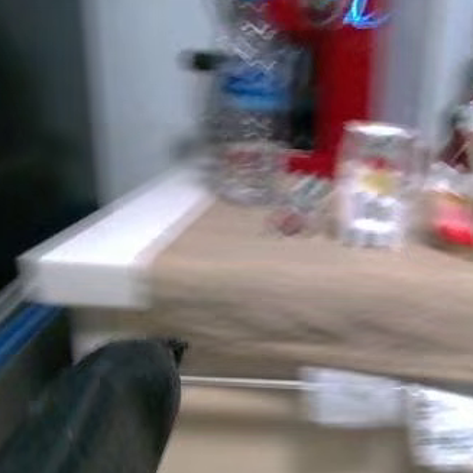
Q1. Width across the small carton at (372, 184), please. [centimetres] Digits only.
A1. 6.5

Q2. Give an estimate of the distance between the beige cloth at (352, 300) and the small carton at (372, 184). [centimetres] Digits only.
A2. 10.7

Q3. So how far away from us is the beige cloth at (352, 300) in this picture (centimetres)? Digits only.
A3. 43.7

